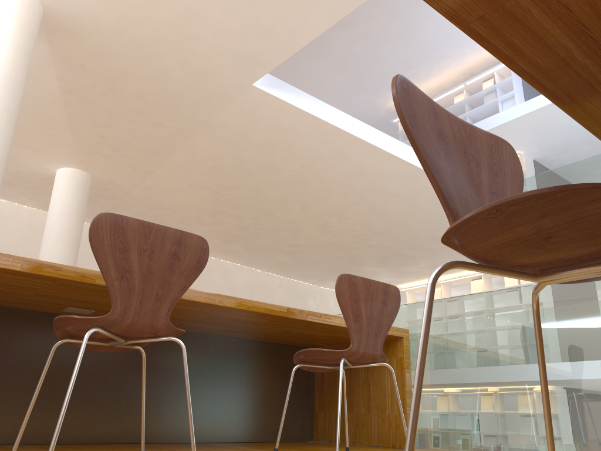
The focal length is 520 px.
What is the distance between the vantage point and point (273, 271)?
10205mm

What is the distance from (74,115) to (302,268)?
5.54m

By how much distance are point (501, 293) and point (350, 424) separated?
1.13m

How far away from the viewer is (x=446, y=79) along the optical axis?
37.4 ft

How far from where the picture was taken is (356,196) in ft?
23.1

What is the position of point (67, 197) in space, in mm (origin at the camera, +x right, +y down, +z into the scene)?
(-2862, -350, 6401)

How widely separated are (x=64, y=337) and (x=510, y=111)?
8.35m

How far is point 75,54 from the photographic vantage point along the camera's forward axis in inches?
181

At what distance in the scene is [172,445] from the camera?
2.43 m

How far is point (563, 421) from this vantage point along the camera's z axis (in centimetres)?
226

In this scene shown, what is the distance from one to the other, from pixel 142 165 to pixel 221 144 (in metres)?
1.18

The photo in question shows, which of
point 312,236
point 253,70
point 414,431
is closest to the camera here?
point 414,431

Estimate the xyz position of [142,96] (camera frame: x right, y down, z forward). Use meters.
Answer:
(-1.56, -1.28, 5.16)

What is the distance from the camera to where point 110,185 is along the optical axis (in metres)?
6.99

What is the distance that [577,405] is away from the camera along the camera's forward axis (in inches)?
88.2

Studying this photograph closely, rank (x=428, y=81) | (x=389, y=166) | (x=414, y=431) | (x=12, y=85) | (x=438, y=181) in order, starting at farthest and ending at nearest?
(x=428, y=81) > (x=389, y=166) > (x=12, y=85) > (x=438, y=181) > (x=414, y=431)

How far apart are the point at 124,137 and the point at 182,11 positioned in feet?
7.04

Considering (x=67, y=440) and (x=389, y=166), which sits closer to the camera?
(x=67, y=440)

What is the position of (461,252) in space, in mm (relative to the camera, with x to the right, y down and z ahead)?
(233, 39, 753)

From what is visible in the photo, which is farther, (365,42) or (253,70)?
(365,42)

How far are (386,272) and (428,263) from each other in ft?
3.02

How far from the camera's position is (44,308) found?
7.47 ft

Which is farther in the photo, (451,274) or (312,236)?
(451,274)
